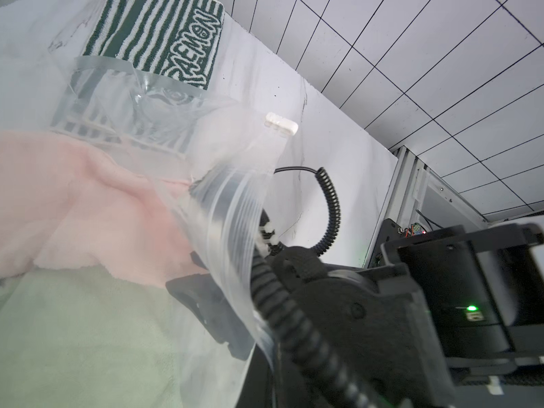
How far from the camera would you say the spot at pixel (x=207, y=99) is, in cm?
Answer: The spot at pixel (x=207, y=99) sits about 39.8 cm away.
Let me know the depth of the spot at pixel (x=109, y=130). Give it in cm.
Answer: Roughly 32.7 cm.
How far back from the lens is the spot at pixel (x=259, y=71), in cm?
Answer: The camera is 46.3 cm from the spot at pixel (x=259, y=71).
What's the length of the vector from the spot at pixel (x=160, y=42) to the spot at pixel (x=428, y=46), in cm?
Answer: Close to 45.8 cm.
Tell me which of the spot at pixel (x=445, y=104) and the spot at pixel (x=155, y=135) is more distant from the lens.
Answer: The spot at pixel (x=445, y=104) is more distant.
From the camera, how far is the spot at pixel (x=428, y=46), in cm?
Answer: Somewhere near 40.3 cm.
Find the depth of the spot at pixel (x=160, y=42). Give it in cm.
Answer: It's roughly 38.4 cm from the lens.
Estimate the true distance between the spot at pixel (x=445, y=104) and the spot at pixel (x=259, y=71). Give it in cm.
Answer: ~36.5 cm
